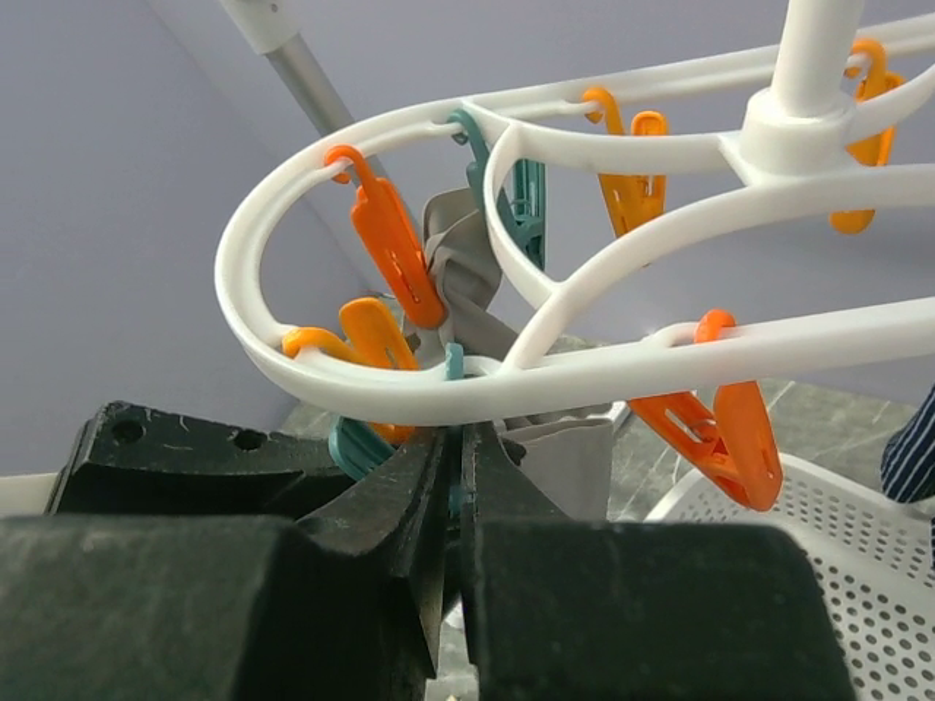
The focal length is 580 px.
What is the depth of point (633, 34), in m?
0.402
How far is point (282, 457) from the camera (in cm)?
16.7
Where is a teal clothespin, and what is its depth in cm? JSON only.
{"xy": [358, 451], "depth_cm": 13.6}
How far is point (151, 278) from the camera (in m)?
0.716
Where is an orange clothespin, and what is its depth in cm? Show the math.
Position in the image: (377, 215)
Edge pixels: (346, 144), (431, 327)
Apparent size = √((431 − 346)² + (327 − 144)²) = 202 px
True size ≈ 6.4 cm
Distance = focal length × true size / apparent size = 580 × 6.4 / 202 = 18.4 cm
